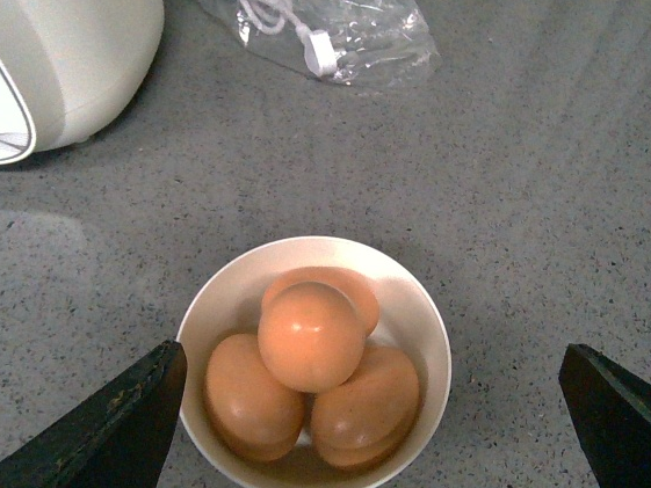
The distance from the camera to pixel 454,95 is 37.2 centimetres.
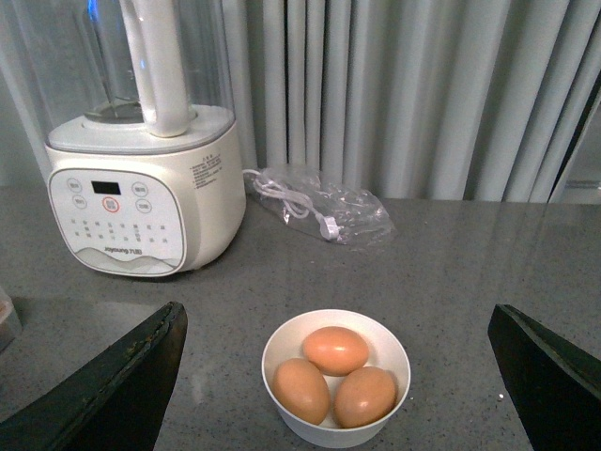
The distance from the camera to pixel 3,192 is 69.4 centimetres.
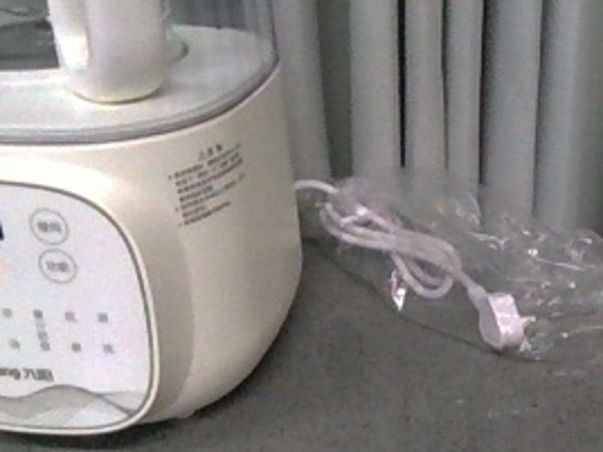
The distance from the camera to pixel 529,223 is 59.4 centimetres.
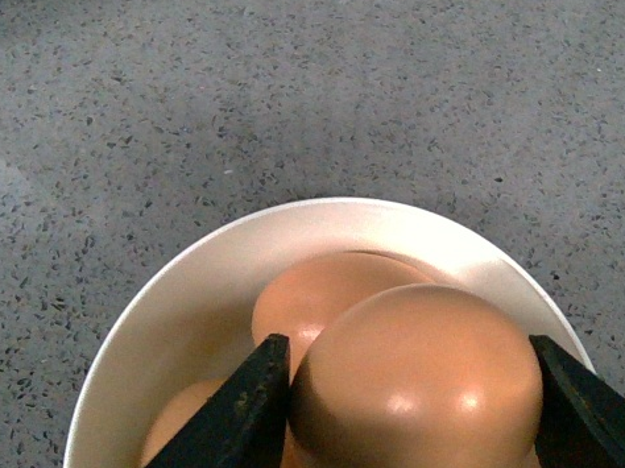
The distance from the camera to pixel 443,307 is 8.7 centimetres.
